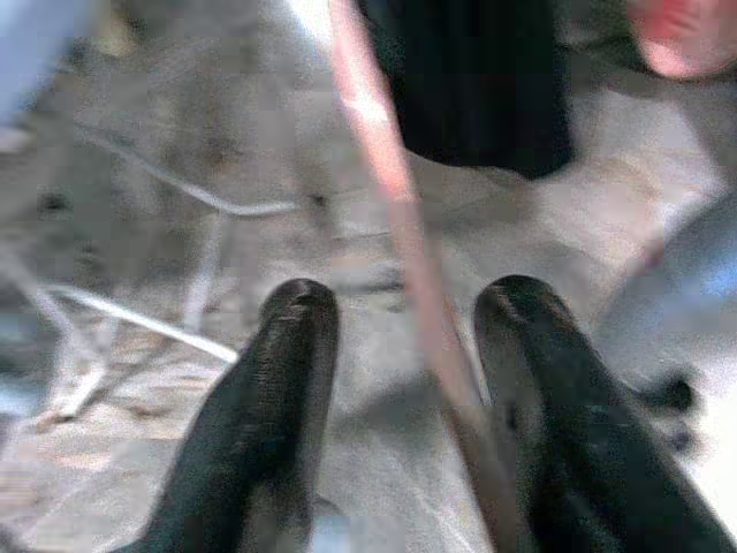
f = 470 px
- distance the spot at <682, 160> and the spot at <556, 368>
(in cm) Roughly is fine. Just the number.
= 110
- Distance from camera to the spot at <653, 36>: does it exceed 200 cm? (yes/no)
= No
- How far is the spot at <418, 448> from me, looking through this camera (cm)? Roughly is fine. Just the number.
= 82
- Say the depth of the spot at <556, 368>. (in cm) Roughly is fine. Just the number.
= 7
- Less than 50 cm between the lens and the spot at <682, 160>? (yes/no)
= No
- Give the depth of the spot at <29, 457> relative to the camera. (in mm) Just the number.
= 1029
